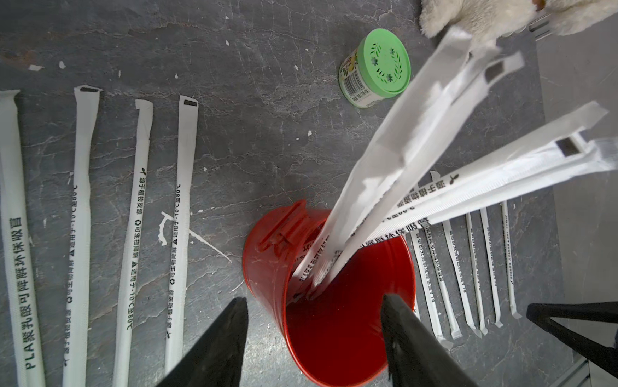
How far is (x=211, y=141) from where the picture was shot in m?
0.22

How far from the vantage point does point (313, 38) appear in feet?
0.88

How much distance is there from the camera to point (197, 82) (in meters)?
0.21

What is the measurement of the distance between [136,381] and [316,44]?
1.091 feet

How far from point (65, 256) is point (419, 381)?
225mm

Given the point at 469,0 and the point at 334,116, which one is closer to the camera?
the point at 334,116

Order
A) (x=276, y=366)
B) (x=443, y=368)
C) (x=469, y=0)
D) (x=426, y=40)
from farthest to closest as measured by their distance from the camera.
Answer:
1. (x=426, y=40)
2. (x=469, y=0)
3. (x=276, y=366)
4. (x=443, y=368)

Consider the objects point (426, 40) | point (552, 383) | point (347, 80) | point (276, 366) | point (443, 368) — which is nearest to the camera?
point (443, 368)

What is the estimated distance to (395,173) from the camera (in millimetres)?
91

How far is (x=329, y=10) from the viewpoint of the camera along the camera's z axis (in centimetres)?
27.8

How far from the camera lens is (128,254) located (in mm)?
185

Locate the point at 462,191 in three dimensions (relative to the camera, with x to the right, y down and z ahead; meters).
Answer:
(0.076, -0.001, 0.115)

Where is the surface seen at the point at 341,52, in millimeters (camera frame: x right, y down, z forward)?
(40, -163, 283)

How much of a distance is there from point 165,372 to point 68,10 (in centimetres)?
26.7

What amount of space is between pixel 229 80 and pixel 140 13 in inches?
3.23

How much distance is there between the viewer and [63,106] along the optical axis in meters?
0.17

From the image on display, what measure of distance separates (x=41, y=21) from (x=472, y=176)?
296 mm

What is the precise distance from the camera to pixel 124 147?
0.618 feet

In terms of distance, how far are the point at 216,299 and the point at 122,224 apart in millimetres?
92

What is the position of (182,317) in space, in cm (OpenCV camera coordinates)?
(-10.1, 9.2, 20.0)

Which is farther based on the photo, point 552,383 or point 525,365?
point 552,383

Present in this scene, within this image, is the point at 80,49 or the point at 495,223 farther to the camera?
the point at 495,223

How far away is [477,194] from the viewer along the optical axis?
0.377ft
